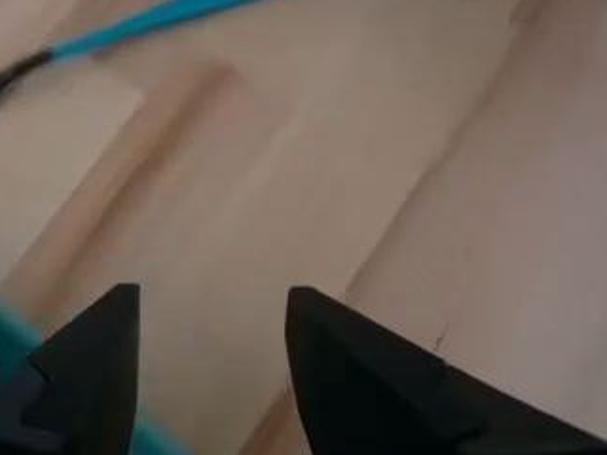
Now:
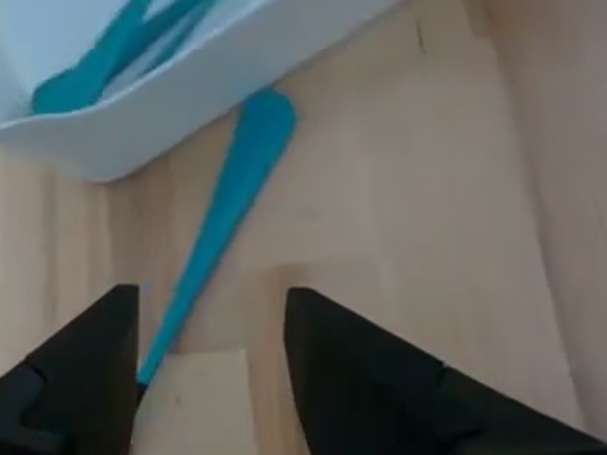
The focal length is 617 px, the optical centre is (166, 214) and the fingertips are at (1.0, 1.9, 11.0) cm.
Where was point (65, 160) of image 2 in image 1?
out of view
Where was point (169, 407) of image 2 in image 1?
[56, 92]
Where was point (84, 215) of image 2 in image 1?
out of view
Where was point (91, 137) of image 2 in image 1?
out of view
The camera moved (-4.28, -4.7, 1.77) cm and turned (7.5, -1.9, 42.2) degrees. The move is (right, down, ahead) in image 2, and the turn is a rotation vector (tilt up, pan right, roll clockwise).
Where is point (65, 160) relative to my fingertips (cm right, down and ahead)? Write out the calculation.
Same point in image 1: out of view, so can't triangulate
Estimated depth ~ 19.5 cm
Right of the camera = (x - centre x) * depth / focal length = (65 - 166) * 19.5 / 617 = -3.2 cm
Down from the camera = (y - centre y) * depth / focal length = (160 - 214) * 19.5 / 617 = -1.7 cm
Offset = (right, down, depth) - fingertips = (-3.2, -1.7, 19.5) - (1.0, 1.9, 11.0) = (-4.2, -3.6, 8.5) cm
Between the fingers? no
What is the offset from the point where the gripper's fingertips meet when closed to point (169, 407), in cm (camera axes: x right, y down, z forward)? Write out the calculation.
Same point in image 1: (56, 92)
Lens distortion: small
Without the rotation = (56, 92) rotated by (-7.5, 1.9, -42.2) degrees = (52, 264)
Shift in y = 264 - 407 = -143 px
Pixels from centre = 264 - 214 = 50 px
Depth = (focal length * move down - pixels from centre * move ahead) / shift = (617 * (-4.7) - 50 * 1.77) / (-143) = (-2899.9 - 88.5) / (-143) = -2988.4 / (-143) = 20.9 cm
Right of the camera = (x - centre x) * depth / focal length = (169 - 166) * 20.9 / 617 = 0.1 cm
Down from the camera = (y - centre y) * depth / focal length = (407 - 214) * 20.9 / 617 = 6.5 cm
Offset = (right, down, depth) - fingertips = (0.1, 6.5, 20.9) - (1.0, 1.9, 11.0) = (-0.9, 4.6, 9.9) cm
Between the fingers? no
